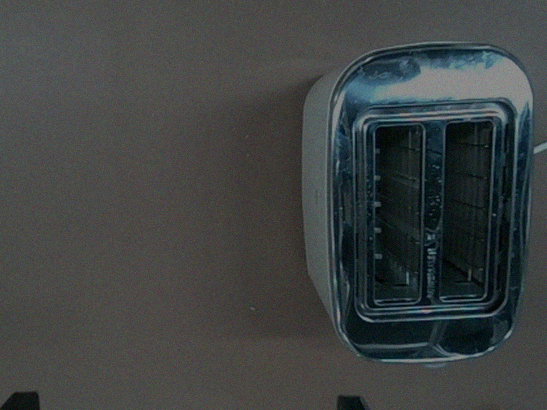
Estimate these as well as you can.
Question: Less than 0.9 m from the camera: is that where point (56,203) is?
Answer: Yes.

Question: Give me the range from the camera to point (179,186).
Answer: About 0.549 m.

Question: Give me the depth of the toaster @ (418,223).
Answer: About 0.397 m.

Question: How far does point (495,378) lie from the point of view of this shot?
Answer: About 0.618 m.

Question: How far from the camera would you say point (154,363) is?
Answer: About 0.578 m.

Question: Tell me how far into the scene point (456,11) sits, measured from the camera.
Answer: About 0.548 m.

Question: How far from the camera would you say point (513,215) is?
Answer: About 0.397 m.

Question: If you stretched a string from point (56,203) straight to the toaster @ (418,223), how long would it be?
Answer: About 0.379 m.

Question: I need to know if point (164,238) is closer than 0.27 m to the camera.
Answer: No.

